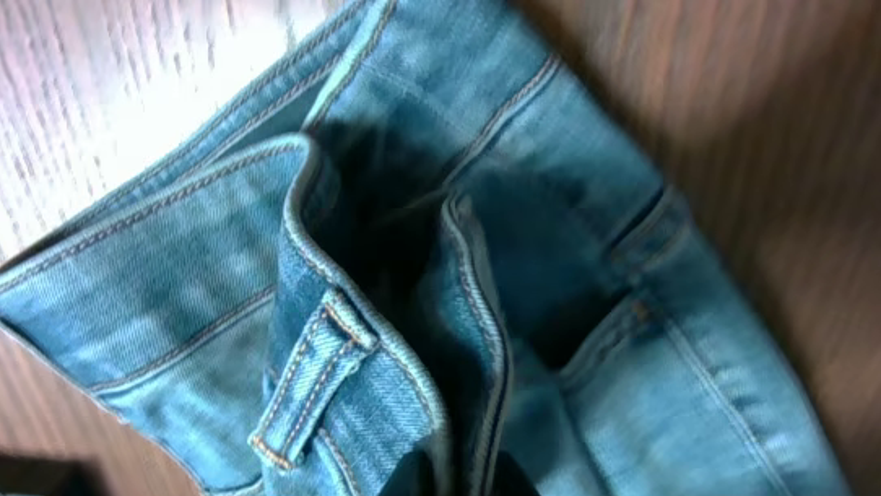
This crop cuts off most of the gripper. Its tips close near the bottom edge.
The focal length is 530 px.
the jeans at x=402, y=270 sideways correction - 15mm to the left
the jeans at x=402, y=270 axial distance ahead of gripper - 61mm
